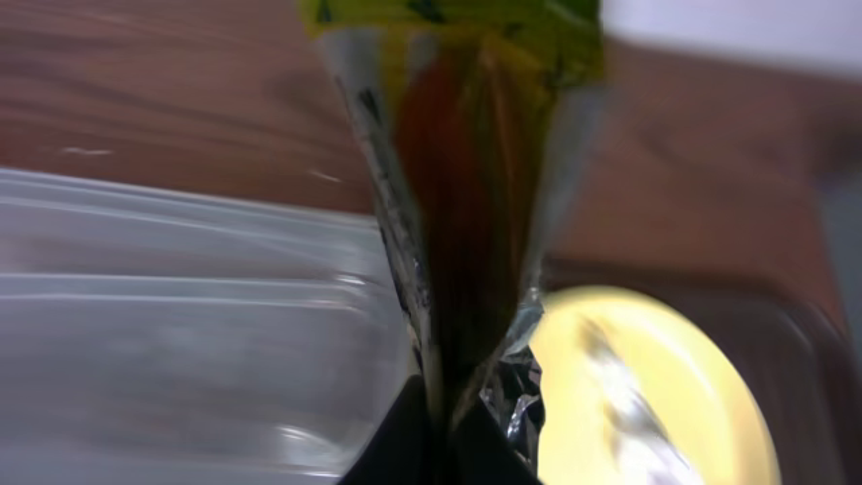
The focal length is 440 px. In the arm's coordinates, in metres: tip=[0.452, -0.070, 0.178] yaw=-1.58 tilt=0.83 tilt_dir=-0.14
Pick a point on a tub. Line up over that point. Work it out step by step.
Tub: at (177, 338)
Spot straight below the gripper: (388, 405)
Error right in the picture ≈ -0.128 m
Error up in the picture ≈ 0.037 m
Picture right, in the arm's axes = (cos(yaw), sin(yaw)) = (cos(-1.58), sin(-1.58)) = (-0.009, -1.000)
Picture up, in the arm's axes = (-sin(yaw), cos(yaw)) = (1.000, -0.009)
Move = error right × picture right + error up × picture up = -0.128 × (-0.009, -1.000) + 0.037 × (1.000, -0.009) = (0.038, 0.128) m
New position = tip + move = (0.452, -0.070) + (0.038, 0.128) = (0.490, 0.058) m
Distance to move = √(0.038² + 0.128²) = 0.134 m
Lined up to begin with (within 0.02 m)? 0.134 ≥ 0.02, so no
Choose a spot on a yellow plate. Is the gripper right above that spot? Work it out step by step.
Yellow plate: at (647, 392)
Spot straight below the gripper: (388, 405)
Error right in the picture ≈ 0.167 m
Error up in the picture ≈ 0.010 m
Picture right, in the arm's axes = (cos(yaw), sin(yaw)) = (cos(-1.58), sin(-1.58)) = (-0.009, -1.000)
Picture up, in the arm's axes = (-sin(yaw), cos(yaw)) = (1.000, -0.009)
Move = error right × picture right + error up × picture up = 0.167 × (-0.009, -1.000) + 0.010 × (1.000, -0.009) = (0.008, -0.167) m
New position = tip + move = (0.452, -0.070) + (0.008, -0.167) = (0.460, -0.237) m
Distance to move = √(0.008² + (-0.167)²) = 0.167 m
Lined up (within 0.02 m)? 0.167 ≥ 0.02, so no
